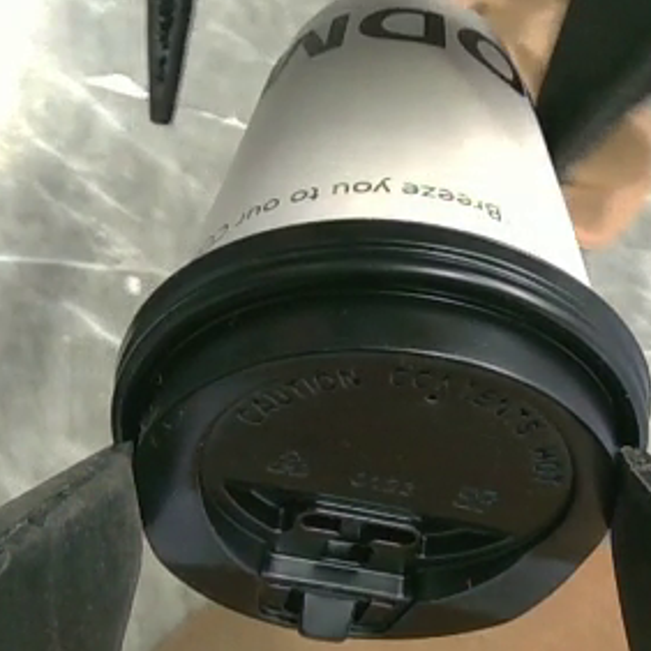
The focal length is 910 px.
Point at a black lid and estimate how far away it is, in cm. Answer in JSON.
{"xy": [377, 416], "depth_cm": 12.7}
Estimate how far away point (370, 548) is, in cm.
15.0
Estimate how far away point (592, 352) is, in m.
0.13
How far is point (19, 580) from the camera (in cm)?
10.0
